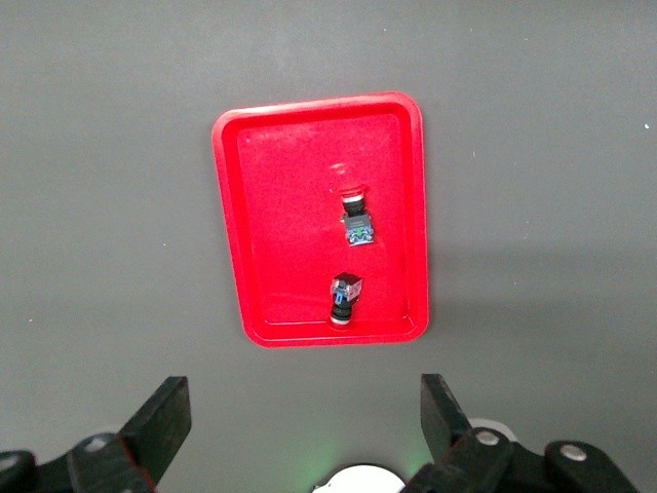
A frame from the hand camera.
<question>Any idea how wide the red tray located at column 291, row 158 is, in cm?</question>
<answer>26.7 centimetres</answer>
